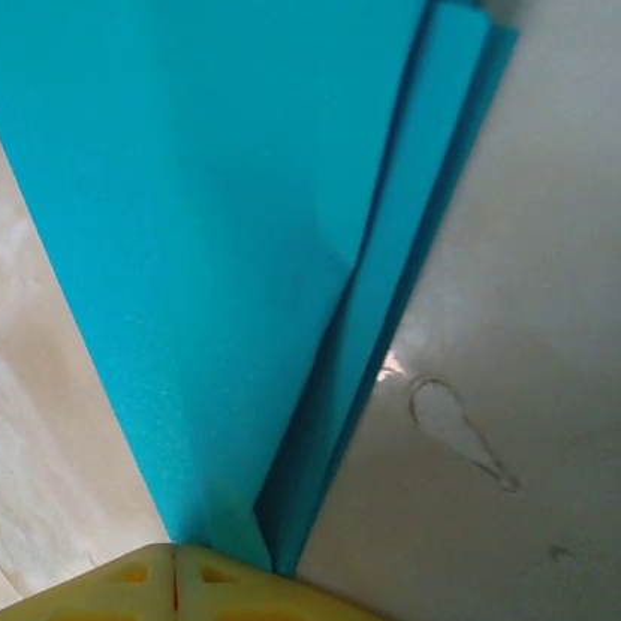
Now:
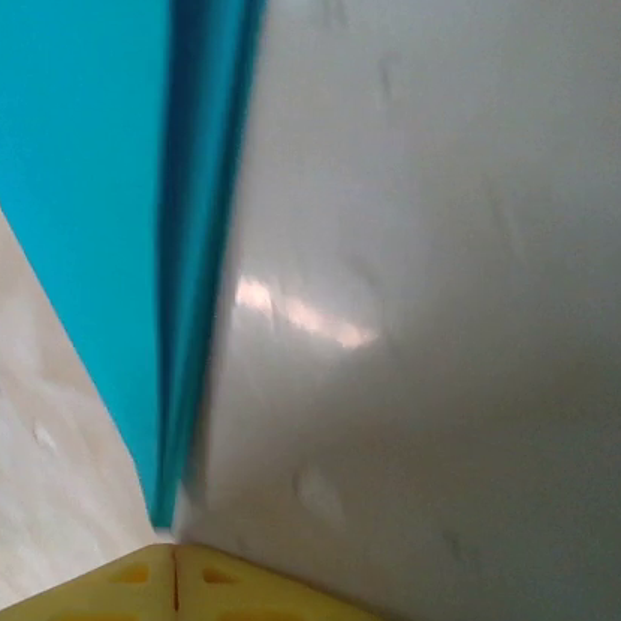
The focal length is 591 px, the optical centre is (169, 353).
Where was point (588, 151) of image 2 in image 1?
out of view
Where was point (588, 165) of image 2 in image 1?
out of view
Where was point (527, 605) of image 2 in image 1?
out of view
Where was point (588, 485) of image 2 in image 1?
out of view
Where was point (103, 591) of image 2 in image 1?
on the gripper
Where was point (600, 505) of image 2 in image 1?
out of view
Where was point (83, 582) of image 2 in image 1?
on the gripper
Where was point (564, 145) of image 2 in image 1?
out of view
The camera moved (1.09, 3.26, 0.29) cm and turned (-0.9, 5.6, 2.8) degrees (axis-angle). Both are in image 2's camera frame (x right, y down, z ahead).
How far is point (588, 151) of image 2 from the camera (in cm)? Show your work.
Match in image 1: out of view, so can't triangulate
Depth by eye ≈ 4.3 cm
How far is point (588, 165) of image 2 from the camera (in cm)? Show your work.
Match in image 1: out of view, so can't triangulate
Depth by eye ≈ 4.3 cm
